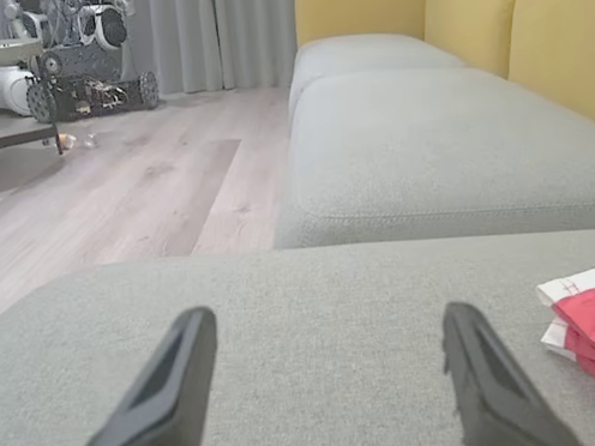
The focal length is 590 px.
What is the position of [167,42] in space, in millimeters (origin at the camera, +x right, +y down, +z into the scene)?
(-800, -1110, 3766)

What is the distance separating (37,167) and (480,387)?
97.62 inches

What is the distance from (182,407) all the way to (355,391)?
25.9cm

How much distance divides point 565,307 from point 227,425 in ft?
0.652

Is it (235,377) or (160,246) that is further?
(160,246)

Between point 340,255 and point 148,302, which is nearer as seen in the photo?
point 148,302

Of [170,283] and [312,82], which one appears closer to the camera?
[170,283]

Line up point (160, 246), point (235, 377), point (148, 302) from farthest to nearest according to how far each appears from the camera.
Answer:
point (160, 246)
point (148, 302)
point (235, 377)

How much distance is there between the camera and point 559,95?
4.283 feet

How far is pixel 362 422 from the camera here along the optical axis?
301 mm

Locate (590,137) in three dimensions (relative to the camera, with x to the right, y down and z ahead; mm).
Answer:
(450, -132, 892)

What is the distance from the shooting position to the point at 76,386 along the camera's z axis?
0.366 meters

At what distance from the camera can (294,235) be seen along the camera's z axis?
0.750m

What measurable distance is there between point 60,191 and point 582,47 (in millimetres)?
1617

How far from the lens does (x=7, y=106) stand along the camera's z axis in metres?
3.342

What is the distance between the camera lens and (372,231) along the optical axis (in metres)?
0.708

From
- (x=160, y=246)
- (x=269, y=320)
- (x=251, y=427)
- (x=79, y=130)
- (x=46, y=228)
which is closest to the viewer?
(x=251, y=427)

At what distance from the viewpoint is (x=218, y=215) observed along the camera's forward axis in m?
1.700

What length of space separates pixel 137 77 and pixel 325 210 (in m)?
2.925

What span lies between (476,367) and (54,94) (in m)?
3.412

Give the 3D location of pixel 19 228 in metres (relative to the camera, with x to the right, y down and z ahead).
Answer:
(-0.791, 0.018, 1.709)

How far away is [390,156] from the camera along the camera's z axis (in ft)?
2.736

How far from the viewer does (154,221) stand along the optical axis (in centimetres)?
169.5
